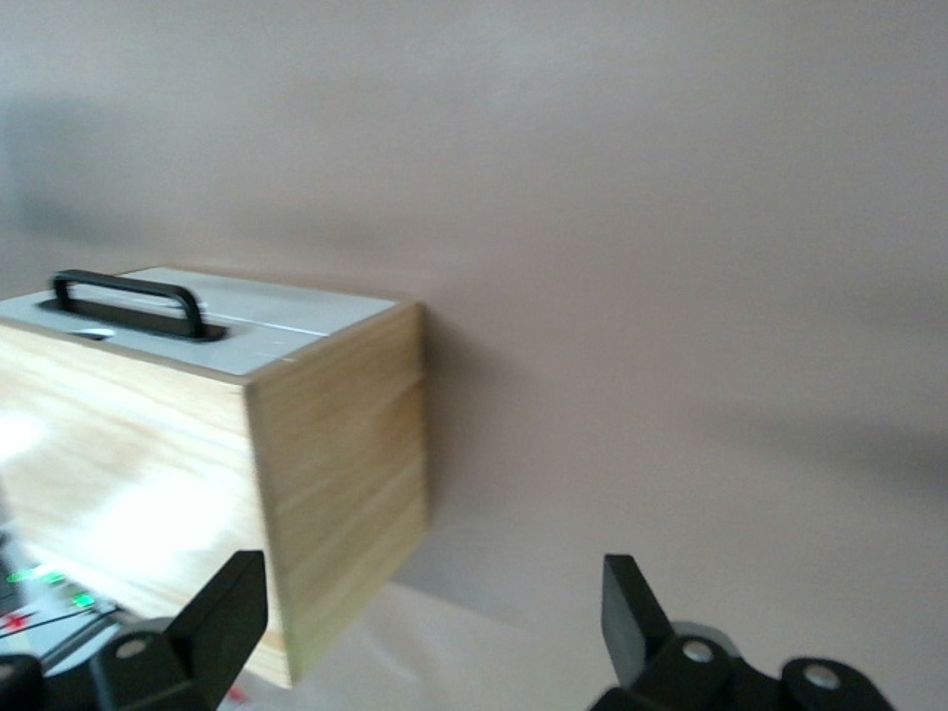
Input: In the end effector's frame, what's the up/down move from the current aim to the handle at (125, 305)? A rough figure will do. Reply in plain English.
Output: 7cm up in the wrist view.
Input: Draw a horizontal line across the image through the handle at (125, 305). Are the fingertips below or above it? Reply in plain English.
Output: The fingertips appear below the handle at (125, 305) in the image.
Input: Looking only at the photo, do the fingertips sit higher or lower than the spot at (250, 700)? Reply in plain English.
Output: The fingertips are higher in the photo.
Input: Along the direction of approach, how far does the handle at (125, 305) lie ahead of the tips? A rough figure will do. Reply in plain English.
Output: 33cm along the approach axis.
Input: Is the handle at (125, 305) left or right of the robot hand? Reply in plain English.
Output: The handle at (125, 305)? left.
